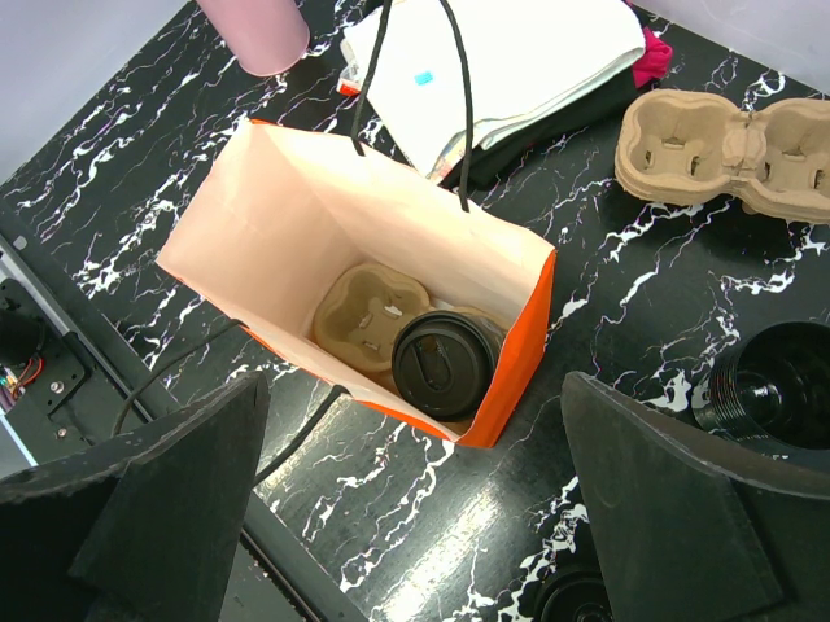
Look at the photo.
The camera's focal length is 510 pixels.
Prompt: Test item: indicate whether the bag located at x=292, y=207 is located left or right of the gripper.
1. left 2. right
Response: 1.

Prompt: The bag located at x=292, y=207 — depth?
1. 15.2 in 2. 7.0 in
Response: 1.

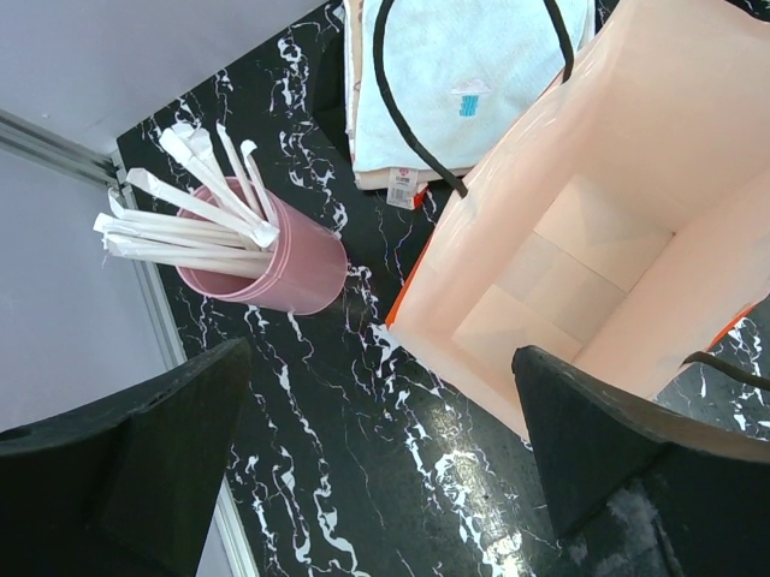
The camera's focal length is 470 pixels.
Prompt: Test item: indicate whether the pink cup located at x=303, y=281 is located left or right of the gripper.
1. left 2. right
Response: 1.

Prompt: The pink cup located at x=303, y=281 — depth?
1. 35.8 in 2. 17.4 in 3. 8.4 in
Response: 2.

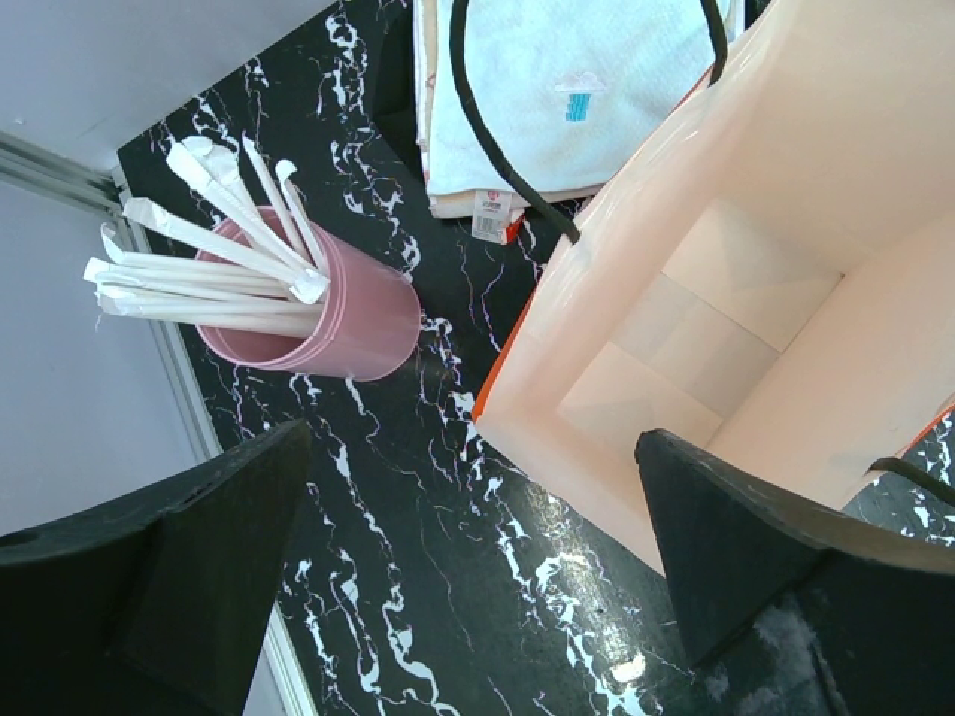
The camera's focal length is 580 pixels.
Prompt: Test item: indicate whether the pink cup located at x=369, y=324 is located left or right of the gripper.
1. left 2. right
Response: 1.

Prompt: The pink cup located at x=369, y=324 — depth?
1. 7.9 in 2. 16.3 in 3. 33.7 in
Response: 2.

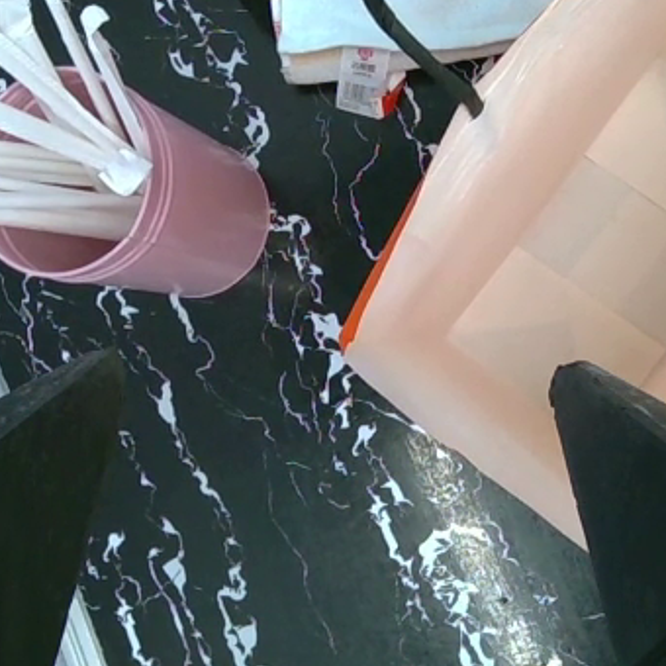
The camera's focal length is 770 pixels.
Prompt: Test item: indicate whether the pink cup located at x=196, y=237 is located left or right of the gripper.
1. left 2. right
Response: 1.

Prompt: The pink cup located at x=196, y=237 — depth?
1. 16.3 in 2. 47.4 in 3. 27.8 in
Response: 1.

